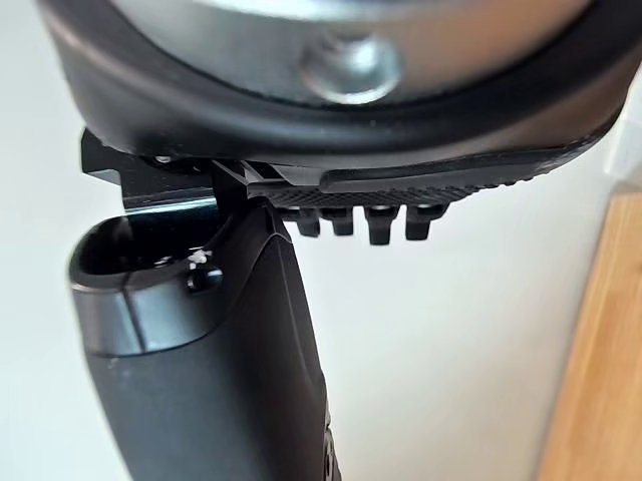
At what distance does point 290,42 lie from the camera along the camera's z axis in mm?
41

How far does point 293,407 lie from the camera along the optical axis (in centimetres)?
7.0

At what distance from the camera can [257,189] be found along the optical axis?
0.077 m

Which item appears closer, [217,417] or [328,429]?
[217,417]

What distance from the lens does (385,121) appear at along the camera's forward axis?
49 mm

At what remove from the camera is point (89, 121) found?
0.179 feet

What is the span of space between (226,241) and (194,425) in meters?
0.034

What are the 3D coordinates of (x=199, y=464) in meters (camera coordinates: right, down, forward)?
(-0.024, 0.041, 0.056)

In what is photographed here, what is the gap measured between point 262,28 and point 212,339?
4.8cm

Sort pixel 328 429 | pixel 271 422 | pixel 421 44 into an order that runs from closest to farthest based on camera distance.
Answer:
pixel 421 44, pixel 271 422, pixel 328 429

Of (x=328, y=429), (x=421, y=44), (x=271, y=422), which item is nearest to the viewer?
(x=421, y=44)

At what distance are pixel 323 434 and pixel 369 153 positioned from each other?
0.252ft

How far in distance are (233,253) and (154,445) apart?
3.8 cm

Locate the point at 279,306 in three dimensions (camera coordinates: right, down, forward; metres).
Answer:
(-0.011, 0.014, 0.068)

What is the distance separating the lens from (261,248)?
0.210 ft

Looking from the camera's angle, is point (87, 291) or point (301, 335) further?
point (301, 335)

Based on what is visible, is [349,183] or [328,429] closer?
[349,183]

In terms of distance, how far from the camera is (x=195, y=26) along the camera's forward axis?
0.133 ft

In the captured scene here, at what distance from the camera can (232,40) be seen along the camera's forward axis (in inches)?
1.62

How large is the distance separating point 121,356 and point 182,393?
1.2 cm

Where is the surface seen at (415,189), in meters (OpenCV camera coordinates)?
(0.022, -0.013, 0.074)

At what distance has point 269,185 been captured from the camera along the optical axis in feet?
0.248

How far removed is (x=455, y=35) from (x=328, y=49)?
17 mm
